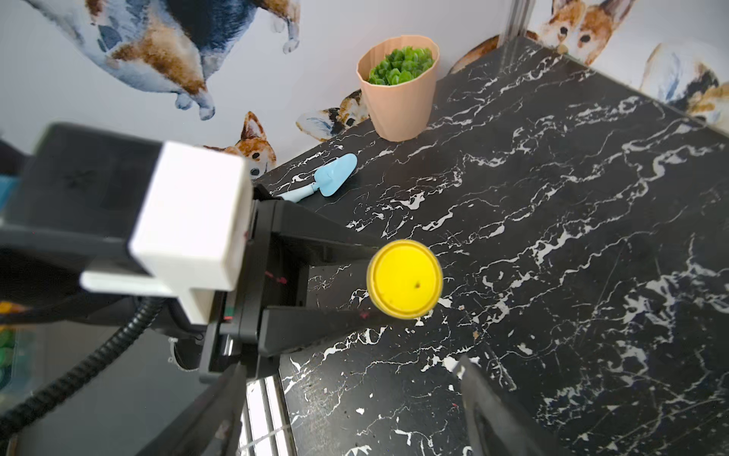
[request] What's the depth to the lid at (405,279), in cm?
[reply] 11.4 centimeters
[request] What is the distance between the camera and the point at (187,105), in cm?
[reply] 45.4 centimeters
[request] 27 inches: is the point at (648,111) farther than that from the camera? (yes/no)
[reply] no
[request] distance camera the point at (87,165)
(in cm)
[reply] 6.1 centimeters
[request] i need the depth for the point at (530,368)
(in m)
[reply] 0.285 meters
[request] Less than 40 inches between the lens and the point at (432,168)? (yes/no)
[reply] yes
